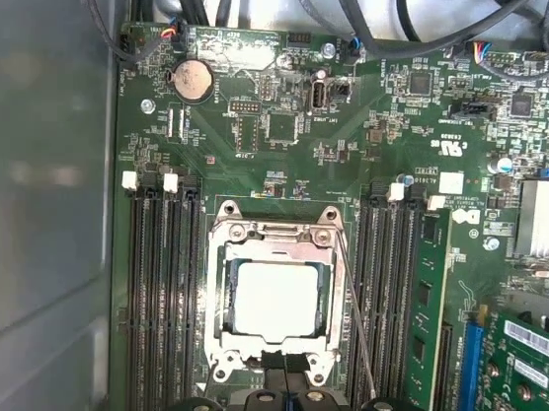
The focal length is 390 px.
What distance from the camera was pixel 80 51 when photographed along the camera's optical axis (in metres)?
0.169

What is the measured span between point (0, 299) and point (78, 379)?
8.7cm

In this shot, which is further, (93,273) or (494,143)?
(494,143)

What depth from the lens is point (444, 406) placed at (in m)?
0.229

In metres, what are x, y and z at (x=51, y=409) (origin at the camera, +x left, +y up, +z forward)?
(0.095, -0.087, 0.158)

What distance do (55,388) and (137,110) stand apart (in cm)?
14.1

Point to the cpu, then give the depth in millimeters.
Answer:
[277,299], 211 millimeters

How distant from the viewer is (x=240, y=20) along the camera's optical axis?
22.6 cm

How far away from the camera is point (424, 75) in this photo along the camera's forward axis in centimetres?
21.9

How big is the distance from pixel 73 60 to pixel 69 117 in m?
0.024

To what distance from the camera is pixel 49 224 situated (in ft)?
0.489

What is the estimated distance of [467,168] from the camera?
0.733ft

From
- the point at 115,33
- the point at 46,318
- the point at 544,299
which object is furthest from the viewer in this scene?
the point at 115,33

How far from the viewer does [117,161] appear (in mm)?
211

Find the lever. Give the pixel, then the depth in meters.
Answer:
(360, 330), 0.214 meters

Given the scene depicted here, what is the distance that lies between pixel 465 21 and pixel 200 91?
160 mm

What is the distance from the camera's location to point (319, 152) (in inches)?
8.57

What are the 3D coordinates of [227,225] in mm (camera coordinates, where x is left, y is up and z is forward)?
(26, -11, 212)

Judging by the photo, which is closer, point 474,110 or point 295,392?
point 295,392
